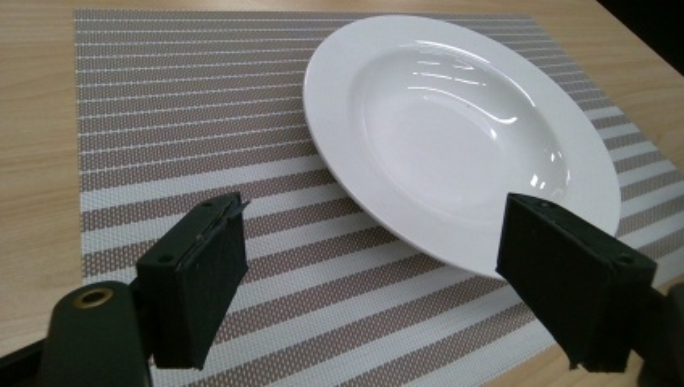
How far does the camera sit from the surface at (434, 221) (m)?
Approximately 0.179 metres.
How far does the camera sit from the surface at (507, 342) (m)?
Approximately 0.185 metres.
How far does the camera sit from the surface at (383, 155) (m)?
Approximately 0.226 metres.
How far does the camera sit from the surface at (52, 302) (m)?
Approximately 0.145 metres.
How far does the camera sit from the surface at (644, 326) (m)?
Approximately 0.066 metres.
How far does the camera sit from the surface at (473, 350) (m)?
Approximately 0.179 metres.
